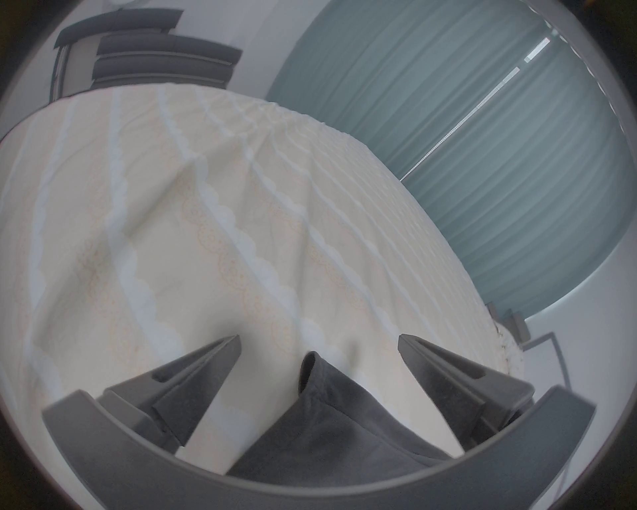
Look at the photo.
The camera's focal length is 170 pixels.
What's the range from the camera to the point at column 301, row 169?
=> ~9.7 inches
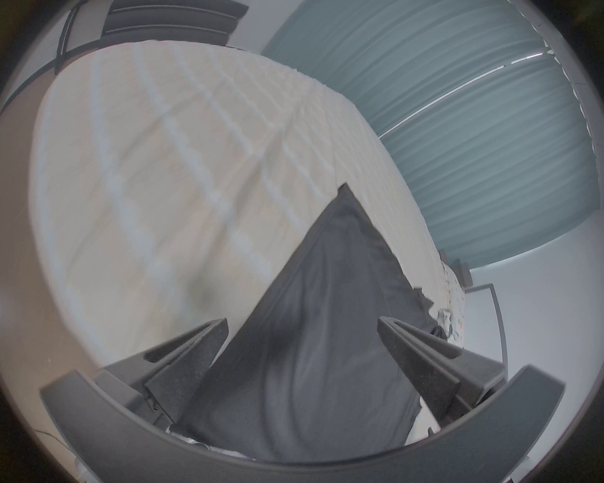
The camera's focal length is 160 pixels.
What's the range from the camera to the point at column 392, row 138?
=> ~45.3 inches
